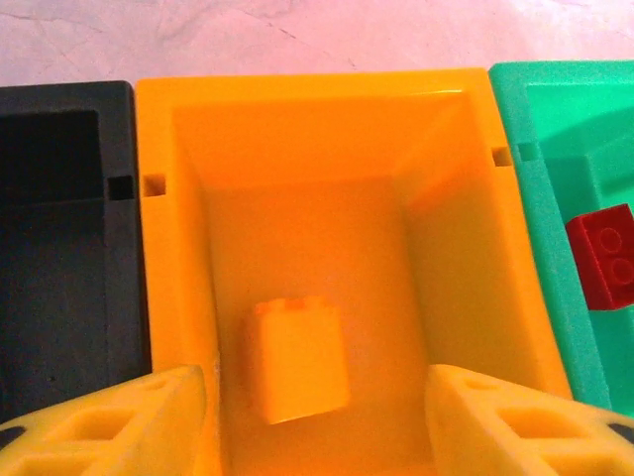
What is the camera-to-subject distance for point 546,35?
24.4cm

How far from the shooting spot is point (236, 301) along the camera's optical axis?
0.596ft

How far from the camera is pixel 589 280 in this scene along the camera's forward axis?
193 millimetres

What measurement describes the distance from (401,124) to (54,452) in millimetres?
140

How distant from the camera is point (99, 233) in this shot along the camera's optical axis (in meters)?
0.18

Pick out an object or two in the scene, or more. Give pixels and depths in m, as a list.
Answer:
- green bin [541,229]: 0.127 m
- black bin [59,248]: 0.177 m
- yellow bin [182,248]: 0.113 m

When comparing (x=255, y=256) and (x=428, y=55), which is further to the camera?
(x=428, y=55)

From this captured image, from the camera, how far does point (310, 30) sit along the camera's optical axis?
22.0cm

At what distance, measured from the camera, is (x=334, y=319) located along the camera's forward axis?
0.16 m

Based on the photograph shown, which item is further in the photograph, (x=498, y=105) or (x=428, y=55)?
(x=428, y=55)

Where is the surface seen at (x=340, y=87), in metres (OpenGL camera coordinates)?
(0.010, 0.050, -0.128)

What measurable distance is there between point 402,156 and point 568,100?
67 millimetres

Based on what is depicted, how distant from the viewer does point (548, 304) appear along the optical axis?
0.12 meters

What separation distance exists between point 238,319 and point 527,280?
120 mm

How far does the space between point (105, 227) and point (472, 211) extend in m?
0.12

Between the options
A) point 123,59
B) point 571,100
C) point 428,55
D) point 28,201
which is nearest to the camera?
point 571,100

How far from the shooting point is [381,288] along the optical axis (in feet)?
0.64

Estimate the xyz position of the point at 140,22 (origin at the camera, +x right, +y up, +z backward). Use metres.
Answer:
(-0.092, 0.116, -0.206)
